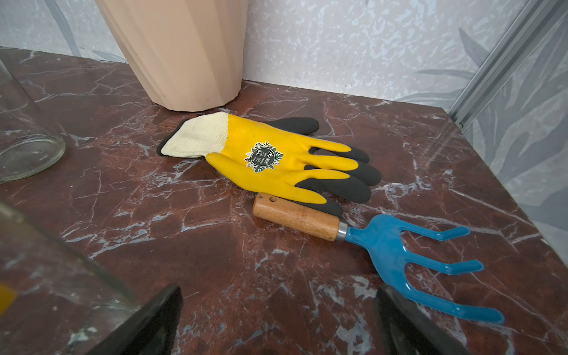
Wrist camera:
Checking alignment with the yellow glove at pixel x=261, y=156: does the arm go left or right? Going by the photo, left.
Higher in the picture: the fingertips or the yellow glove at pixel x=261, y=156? The yellow glove at pixel x=261, y=156 is higher in the picture.
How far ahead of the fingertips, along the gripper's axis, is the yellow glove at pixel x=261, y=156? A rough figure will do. 0.16 m or so.
